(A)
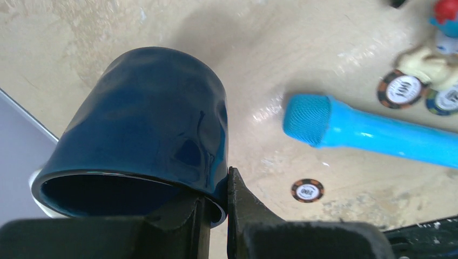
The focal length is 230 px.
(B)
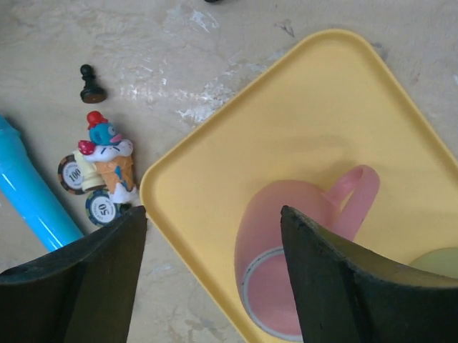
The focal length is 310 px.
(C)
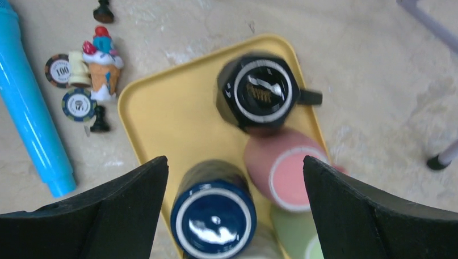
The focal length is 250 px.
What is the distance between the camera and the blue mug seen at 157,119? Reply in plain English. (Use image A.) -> Seen from the camera, the blue mug seen at 157,119 lies at a depth of 9.3 centimeters.
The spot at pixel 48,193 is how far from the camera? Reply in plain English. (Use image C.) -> The distance between the lens and the spot at pixel 48,193 is 30.7 centimeters.
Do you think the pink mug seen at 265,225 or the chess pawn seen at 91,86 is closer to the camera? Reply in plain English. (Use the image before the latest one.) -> Between the pink mug seen at 265,225 and the chess pawn seen at 91,86, the one more in the foreground is the pink mug.
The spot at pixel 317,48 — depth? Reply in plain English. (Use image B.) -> Along the camera's viewing axis, the spot at pixel 317,48 is 23.4 centimeters out.
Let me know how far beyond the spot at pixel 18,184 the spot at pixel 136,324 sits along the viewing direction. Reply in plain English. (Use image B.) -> Seen from the camera, the spot at pixel 136,324 lies further off than the spot at pixel 18,184 by about 4.5 centimeters.
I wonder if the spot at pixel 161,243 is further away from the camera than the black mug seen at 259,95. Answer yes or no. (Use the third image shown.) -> Yes
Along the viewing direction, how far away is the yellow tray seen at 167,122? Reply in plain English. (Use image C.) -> Measured from the camera, the yellow tray seen at 167,122 is 30.3 centimeters away.
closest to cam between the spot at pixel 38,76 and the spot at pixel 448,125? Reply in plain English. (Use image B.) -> Comparing the spot at pixel 38,76 with the spot at pixel 448,125, the nearer to the camera is the spot at pixel 448,125.
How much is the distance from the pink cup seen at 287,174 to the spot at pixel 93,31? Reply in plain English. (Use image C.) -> The estimated distance from the spot at pixel 93,31 to the pink cup seen at 287,174 is 27.4 centimeters.
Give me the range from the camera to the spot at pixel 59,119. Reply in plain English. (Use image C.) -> As far as I can tell, the spot at pixel 59,119 is 30.0 centimeters from the camera.
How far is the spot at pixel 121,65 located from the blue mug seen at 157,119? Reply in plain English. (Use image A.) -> The real-world distance between the spot at pixel 121,65 and the blue mug seen at 157,119 is approximately 4.9 centimeters.
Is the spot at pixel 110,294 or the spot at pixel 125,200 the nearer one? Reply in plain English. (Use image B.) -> For the spot at pixel 110,294 versus the spot at pixel 125,200, closer to the camera is the spot at pixel 110,294.
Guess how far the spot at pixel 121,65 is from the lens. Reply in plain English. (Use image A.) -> The distance between the lens and the spot at pixel 121,65 is 12.0 centimeters.
